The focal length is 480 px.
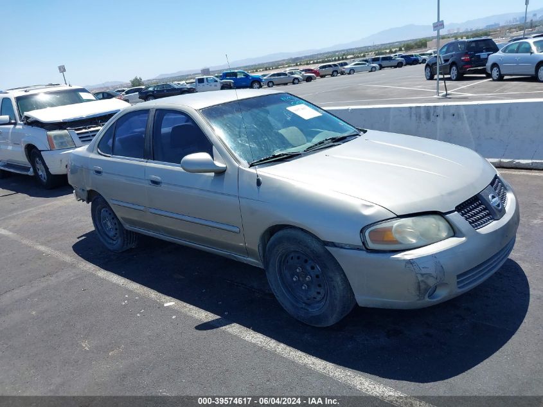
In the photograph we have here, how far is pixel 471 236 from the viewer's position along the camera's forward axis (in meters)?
3.11

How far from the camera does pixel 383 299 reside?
10.2ft

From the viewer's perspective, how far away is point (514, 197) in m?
3.75

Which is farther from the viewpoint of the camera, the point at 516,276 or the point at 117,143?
the point at 117,143

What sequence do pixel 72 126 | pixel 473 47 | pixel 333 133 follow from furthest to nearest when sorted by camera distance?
pixel 473 47 > pixel 72 126 > pixel 333 133

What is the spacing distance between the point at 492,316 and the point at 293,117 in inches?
92.7

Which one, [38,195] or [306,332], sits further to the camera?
[38,195]

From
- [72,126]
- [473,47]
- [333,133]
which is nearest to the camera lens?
[333,133]

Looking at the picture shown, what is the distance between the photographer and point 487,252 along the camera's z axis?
3191mm

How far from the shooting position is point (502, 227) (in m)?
3.31

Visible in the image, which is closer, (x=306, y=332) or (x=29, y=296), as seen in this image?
(x=306, y=332)

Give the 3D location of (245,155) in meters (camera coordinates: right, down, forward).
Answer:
(-0.21, -0.39, 3.89)

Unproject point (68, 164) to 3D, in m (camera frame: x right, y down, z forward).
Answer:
(-2.53, -0.48, 5.97)

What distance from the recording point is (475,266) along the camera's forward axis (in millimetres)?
3156

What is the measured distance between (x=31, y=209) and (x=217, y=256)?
4.67m

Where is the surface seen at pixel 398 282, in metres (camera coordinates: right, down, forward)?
(0.80, 0.50, 3.01)

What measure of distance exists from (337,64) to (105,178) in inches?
1872

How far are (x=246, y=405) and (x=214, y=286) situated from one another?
5.60 ft

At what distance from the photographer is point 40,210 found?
806 centimetres

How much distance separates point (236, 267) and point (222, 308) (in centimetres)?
81

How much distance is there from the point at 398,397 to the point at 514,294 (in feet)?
4.88

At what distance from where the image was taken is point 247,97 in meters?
4.58

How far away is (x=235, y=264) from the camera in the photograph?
4902mm
